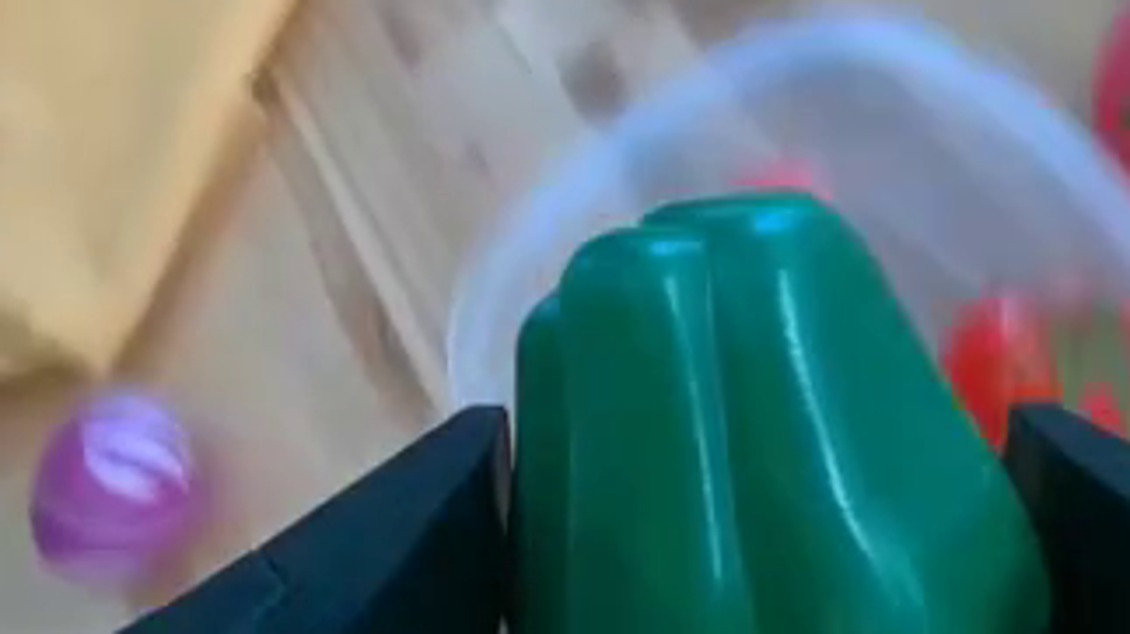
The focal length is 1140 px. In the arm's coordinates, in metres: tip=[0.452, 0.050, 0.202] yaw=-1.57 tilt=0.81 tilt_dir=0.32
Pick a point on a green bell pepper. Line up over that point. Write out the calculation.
Green bell pepper: at (771, 541)
Going straight down, the gripper lands at: (772, 455)
Gap right in the picture ≈ 0.004 m
Gap up in the picture ≈ -0.012 m
Picture right, in the arm's axes = (cos(yaw), sin(yaw)) = (cos(-1.57), sin(-1.57)) = (0.001, -1.000)
Picture up, in the arm's axes = (-sin(yaw), cos(yaw)) = (1.000, 0.001)
Move = gap right · picture right + gap up · picture up = 0.004 · (0.001, -1.000) + (-0.012) · (1.000, 0.001) = (-0.012, -0.004) m
New position = tip + move = (0.452, 0.050) + (-0.012, -0.004) = (0.440, 0.046) m
Distance to move = √((-0.012)² + (-0.004)²) = 0.013 m
Lined up already (within 0.02 m)? 0.013 < 0.02, so yes
